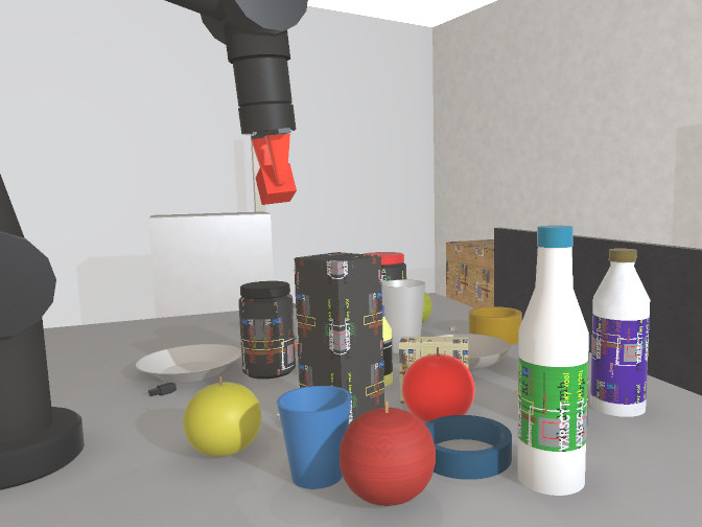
The estimated depth of the cup seen at (x=403, y=308) from the camera is 35.2 inches.
The vector from the cup seen at (x=403, y=308) to the plate seen at (x=189, y=362) has a length of 13.6 inches.
The plate seen at (x=189, y=362) is farther from the camera than the point at (x=273, y=42) by 9.6 inches.
From where the picture was taken, the box seen at (x=341, y=325) is about 22.8 inches away.
Relative to the camera, the point at (x=345, y=466) sits at a depth of 18.3 inches.
